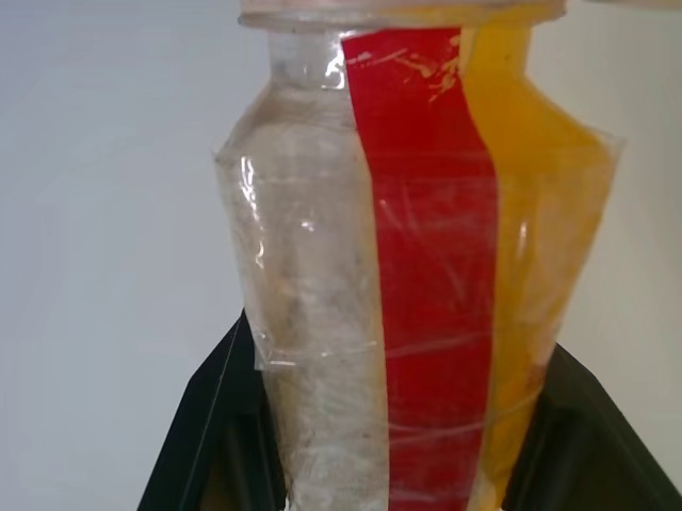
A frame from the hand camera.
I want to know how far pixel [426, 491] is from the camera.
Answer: approx. 6.6 cm
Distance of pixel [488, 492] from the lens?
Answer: approx. 6.7 cm
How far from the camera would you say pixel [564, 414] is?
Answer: approx. 6.3 cm
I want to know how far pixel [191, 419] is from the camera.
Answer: approx. 6.0 cm
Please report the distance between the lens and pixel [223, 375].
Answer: approx. 6.6 cm
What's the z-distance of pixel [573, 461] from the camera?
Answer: approx. 6.3 cm
